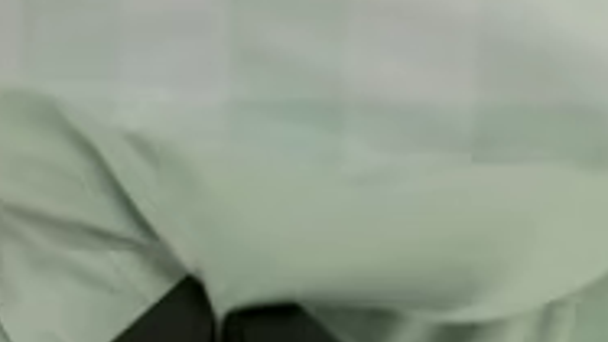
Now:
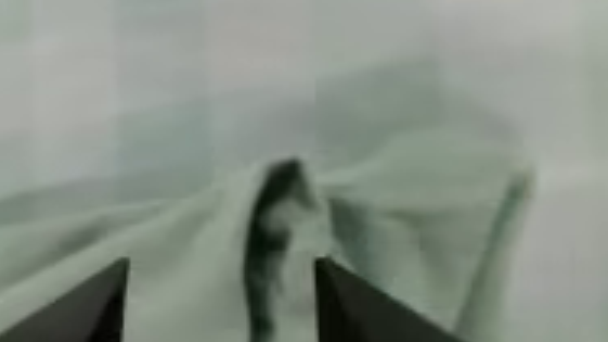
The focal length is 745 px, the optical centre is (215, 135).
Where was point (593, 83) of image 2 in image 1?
out of view
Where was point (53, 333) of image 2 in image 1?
on the gripper
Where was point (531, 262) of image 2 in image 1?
out of view
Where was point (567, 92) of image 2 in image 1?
out of view
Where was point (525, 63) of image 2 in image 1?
out of view
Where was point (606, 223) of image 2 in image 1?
out of view
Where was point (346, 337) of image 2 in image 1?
on the gripper
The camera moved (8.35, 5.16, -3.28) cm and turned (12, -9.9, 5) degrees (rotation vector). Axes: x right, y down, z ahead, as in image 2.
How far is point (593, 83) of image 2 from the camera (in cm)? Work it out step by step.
Match in image 1: out of view, so can't triangulate
Estimated depth ~ 21.0 cm
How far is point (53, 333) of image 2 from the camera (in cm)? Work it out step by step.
Match in image 1: it moves with the camera, so can't triangulate
Estimated depth ~ 14.3 cm
